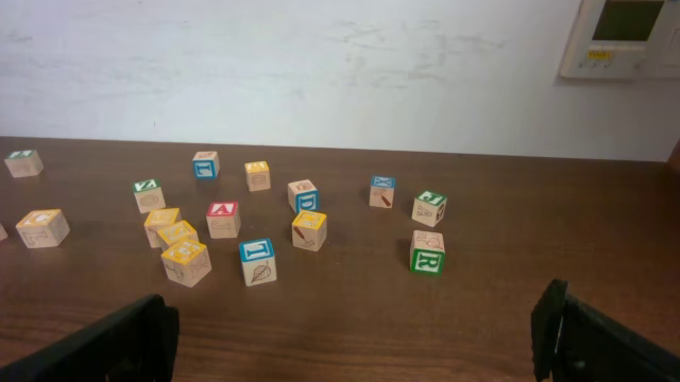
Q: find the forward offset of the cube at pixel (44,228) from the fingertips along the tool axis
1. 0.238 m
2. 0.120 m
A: 1
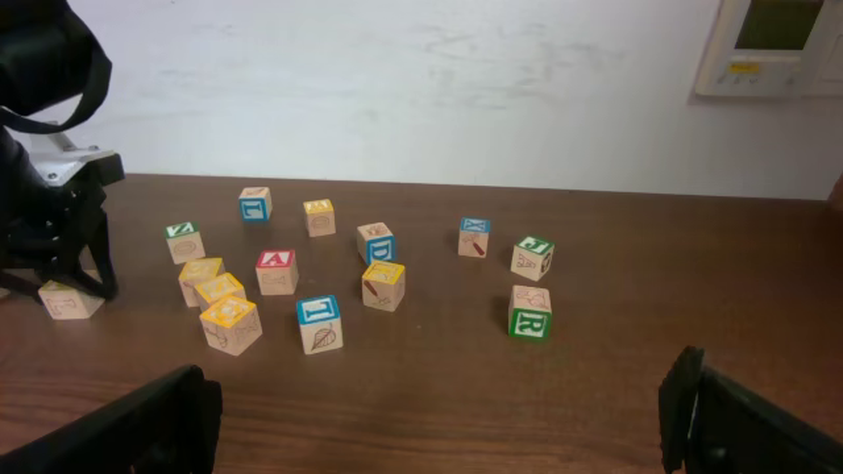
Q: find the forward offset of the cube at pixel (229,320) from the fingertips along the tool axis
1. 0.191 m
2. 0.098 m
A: 1
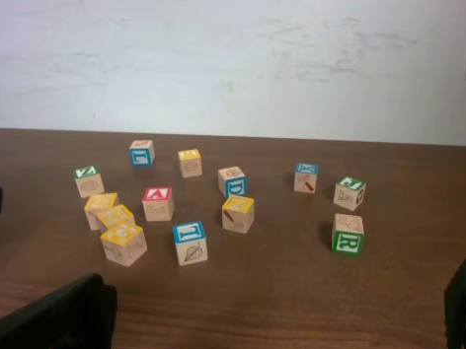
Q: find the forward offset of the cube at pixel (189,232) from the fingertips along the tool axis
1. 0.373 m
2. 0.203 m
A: 2
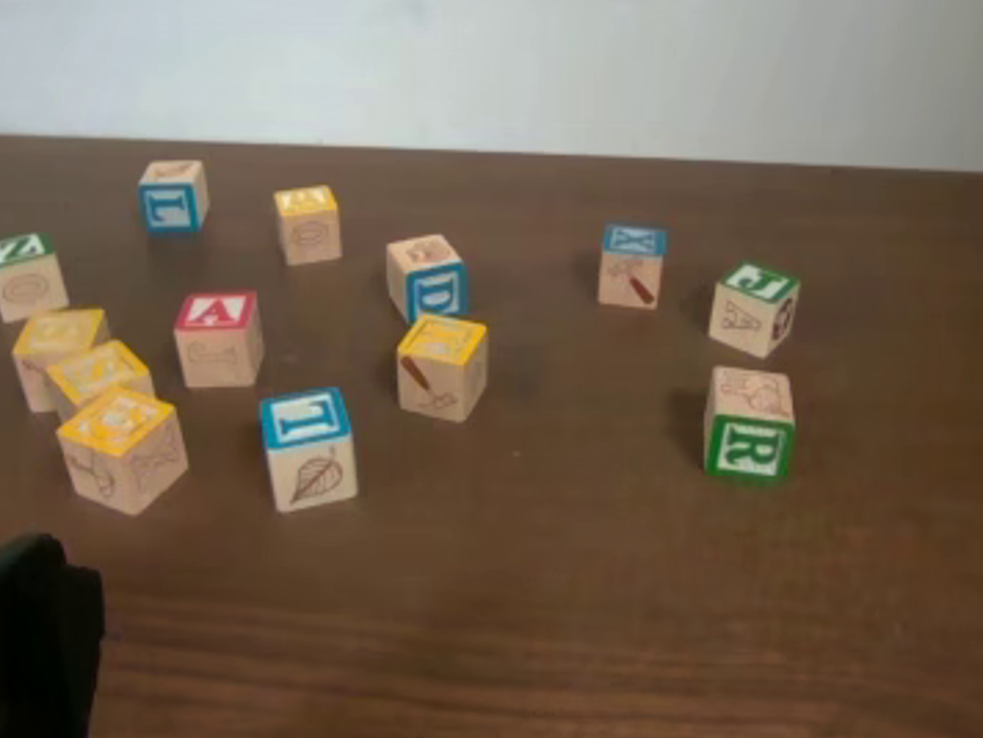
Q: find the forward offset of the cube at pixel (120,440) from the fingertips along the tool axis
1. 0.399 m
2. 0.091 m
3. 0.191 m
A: 3
